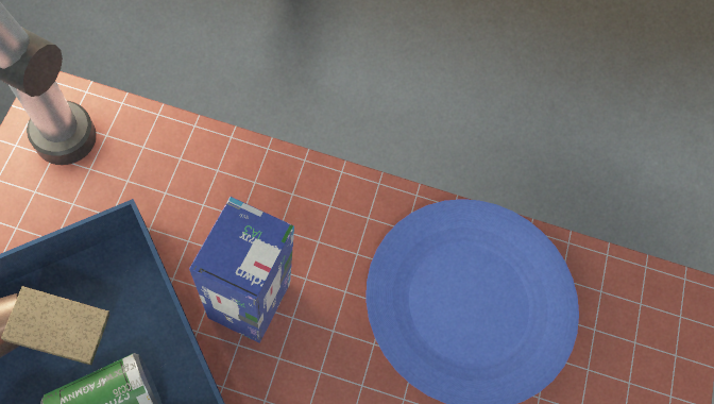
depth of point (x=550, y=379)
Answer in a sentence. The range from the camera to point (x=550, y=379) is 83.7 cm.
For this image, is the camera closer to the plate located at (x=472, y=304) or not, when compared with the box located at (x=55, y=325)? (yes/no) No
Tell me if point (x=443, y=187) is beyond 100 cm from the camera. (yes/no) Yes
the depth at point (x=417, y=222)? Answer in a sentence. Looking through the camera, point (x=417, y=222) is about 89.9 cm away.
